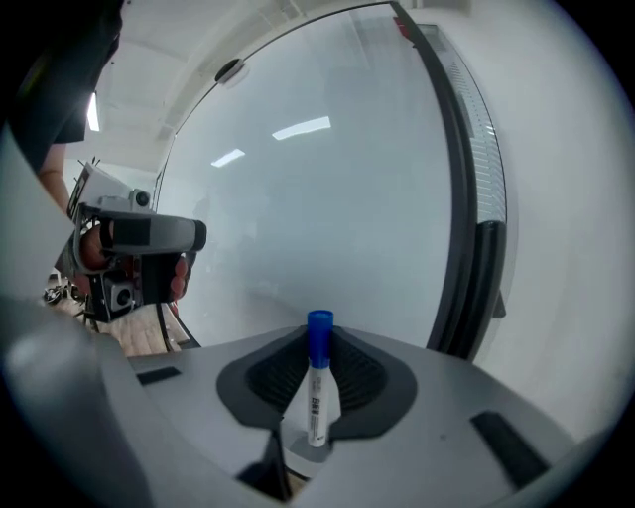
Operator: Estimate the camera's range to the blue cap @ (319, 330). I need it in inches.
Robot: Approx. 3.9in
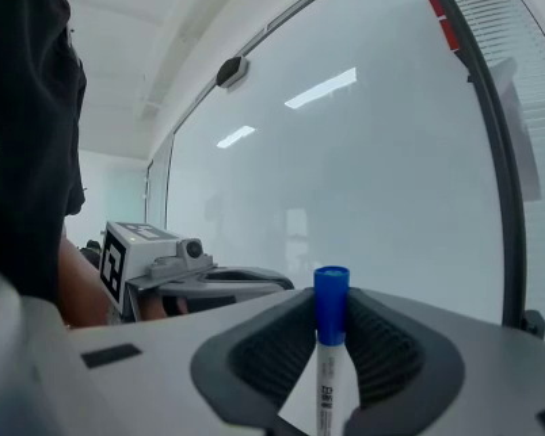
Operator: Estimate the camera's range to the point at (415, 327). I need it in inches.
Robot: Approx. 2.3in
